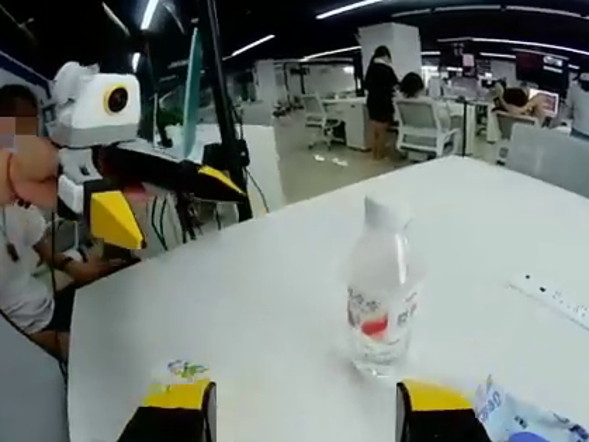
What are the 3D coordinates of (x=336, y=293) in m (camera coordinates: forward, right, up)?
(0.367, 0.054, -0.092)

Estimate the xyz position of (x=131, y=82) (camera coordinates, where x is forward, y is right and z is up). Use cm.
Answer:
(20.6, -13.8, 12.2)

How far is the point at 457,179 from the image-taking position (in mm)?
714

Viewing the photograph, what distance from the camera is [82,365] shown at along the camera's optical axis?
0.910ft

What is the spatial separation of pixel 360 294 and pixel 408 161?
11.236 ft

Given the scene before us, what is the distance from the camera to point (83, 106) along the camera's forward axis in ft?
0.584

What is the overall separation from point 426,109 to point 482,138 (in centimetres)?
269.2

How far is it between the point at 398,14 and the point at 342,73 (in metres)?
1.669

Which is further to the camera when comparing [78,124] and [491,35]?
[491,35]

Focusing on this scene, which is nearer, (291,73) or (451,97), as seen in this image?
(451,97)

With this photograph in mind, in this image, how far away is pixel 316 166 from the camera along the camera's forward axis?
358.8 centimetres

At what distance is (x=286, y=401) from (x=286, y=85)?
534.5 cm

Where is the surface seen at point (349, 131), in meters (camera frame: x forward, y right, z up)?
(4.231, 0.806, 1.342)

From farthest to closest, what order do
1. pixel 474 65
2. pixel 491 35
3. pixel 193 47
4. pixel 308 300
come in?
pixel 491 35 > pixel 474 65 > pixel 193 47 > pixel 308 300

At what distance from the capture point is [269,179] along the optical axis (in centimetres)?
213.8

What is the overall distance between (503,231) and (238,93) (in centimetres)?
506.6

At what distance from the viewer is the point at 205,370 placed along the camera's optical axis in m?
0.212

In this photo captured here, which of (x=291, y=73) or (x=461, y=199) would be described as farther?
(x=291, y=73)

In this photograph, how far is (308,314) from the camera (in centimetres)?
33.9

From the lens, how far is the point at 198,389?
91mm

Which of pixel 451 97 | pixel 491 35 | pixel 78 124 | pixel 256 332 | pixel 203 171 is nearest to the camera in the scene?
pixel 78 124

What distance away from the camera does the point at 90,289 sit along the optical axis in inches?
17.33

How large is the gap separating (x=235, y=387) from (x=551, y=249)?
0.537m
